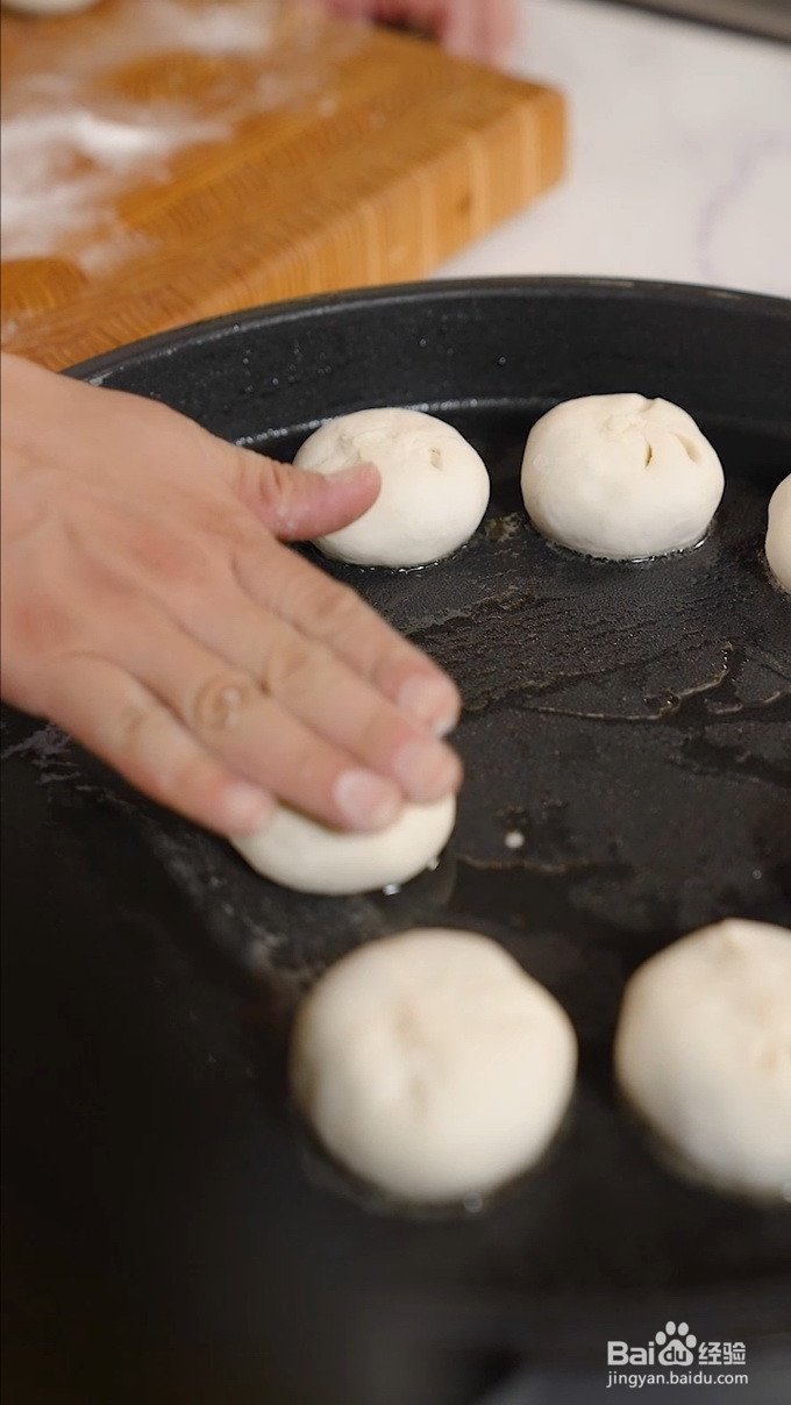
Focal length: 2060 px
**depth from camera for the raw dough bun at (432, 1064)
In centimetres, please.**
52.8 cm

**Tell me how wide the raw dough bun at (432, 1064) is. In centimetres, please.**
7.3 cm

